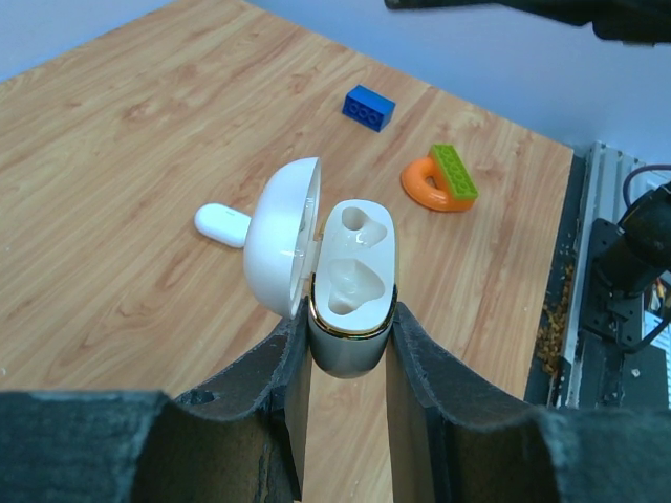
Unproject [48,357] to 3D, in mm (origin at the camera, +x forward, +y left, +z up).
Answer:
(381, 237, -88)

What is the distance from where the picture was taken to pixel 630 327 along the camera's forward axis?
50.3 centimetres

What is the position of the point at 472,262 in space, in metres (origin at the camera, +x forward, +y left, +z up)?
(0.533, -0.163, -0.013)

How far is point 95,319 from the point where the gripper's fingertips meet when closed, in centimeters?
34.1

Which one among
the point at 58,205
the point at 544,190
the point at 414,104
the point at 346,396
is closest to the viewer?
the point at 346,396

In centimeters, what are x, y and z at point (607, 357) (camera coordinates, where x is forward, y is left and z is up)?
(48.0, -29.9, -11.7)

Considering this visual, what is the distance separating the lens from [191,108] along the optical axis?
609mm

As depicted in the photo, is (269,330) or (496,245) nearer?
(269,330)

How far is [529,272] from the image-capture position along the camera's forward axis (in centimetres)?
54.1

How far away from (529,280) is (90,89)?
1.975 feet

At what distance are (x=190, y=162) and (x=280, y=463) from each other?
52.3 centimetres

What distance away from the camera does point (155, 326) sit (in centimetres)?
41.5

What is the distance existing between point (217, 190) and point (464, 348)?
0.326m

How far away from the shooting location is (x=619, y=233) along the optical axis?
0.591 m

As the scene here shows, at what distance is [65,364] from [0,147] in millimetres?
283

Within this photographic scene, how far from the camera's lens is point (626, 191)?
66.8cm

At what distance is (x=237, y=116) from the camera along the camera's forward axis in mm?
617

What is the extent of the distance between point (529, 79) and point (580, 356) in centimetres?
48.1

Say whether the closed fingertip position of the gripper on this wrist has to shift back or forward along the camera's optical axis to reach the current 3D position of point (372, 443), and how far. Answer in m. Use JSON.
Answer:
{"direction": "forward", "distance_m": 0.235}

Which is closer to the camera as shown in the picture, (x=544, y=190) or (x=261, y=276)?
(x=261, y=276)

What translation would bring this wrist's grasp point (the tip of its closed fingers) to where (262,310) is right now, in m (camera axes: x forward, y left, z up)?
(0.295, 0.076, -0.039)

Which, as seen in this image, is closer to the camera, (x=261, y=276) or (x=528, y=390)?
(x=261, y=276)

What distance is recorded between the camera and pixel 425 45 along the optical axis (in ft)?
2.552

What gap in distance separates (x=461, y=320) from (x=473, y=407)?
429 millimetres

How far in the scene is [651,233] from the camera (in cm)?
46.2

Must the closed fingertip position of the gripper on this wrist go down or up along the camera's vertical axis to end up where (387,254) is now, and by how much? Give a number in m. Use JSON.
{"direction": "up", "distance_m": 0.018}

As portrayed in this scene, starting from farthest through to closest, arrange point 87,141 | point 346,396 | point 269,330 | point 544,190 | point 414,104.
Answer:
point 414,104 > point 544,190 > point 87,141 > point 269,330 > point 346,396
